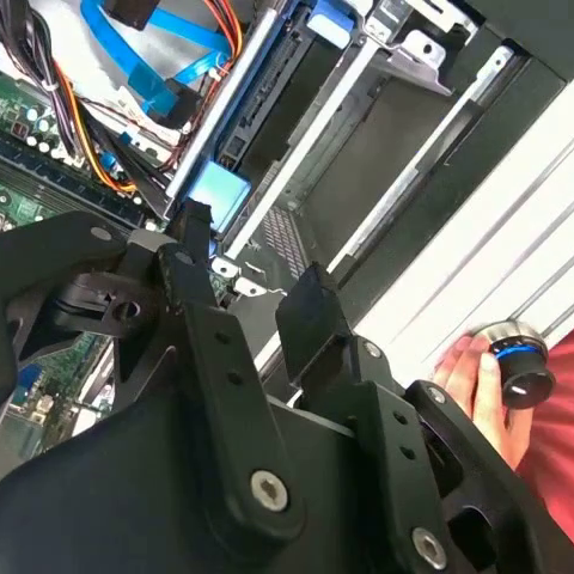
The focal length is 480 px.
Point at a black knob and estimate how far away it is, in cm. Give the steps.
Location: (519, 374)
Edges: (503, 321), (538, 405)
Size in the image = √((538 - 503)² + (405 - 321)²) = 91 px
Actual size ≈ 7.6 cm
Depth = focal length × actual size / size in the image = 480 × 7.6 / 91 = 40.1 cm
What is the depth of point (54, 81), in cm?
26.3
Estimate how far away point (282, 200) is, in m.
0.37
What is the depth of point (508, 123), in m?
0.18
